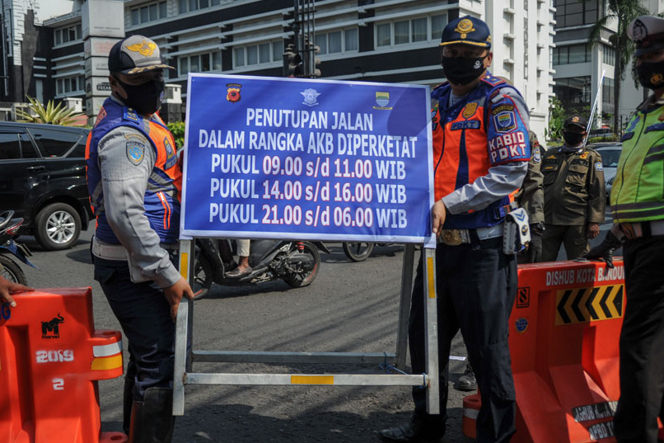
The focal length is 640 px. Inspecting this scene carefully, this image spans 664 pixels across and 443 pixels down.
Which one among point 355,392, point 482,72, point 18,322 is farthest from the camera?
point 355,392

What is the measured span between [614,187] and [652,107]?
446 millimetres

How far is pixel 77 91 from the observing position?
73.4m

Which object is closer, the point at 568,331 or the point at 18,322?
the point at 18,322

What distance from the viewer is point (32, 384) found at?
9.46 ft

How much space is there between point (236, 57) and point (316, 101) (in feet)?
194

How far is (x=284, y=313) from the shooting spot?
6799 mm

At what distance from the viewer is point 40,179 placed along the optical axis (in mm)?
10056

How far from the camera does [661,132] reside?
3306 millimetres

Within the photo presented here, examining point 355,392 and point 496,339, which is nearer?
point 496,339

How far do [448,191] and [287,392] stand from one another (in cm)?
199

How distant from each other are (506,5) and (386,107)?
5486cm

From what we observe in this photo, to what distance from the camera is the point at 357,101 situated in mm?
3246

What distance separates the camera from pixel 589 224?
6.53 meters

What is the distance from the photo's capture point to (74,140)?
1081 cm

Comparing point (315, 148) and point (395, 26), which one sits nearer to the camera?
point (315, 148)

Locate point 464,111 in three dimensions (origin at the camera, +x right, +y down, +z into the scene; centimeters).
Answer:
(69, -57, 340)

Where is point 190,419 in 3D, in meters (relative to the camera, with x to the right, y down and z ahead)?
(-0.89, 1.25, 4.02)

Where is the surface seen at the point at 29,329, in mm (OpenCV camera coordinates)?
(-1375, 491, 2858)

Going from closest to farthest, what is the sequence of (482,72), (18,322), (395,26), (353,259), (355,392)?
(18,322) < (482,72) < (355,392) < (353,259) < (395,26)

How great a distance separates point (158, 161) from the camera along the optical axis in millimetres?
2930

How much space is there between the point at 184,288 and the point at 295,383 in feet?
2.17

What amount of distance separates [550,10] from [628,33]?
66788 mm
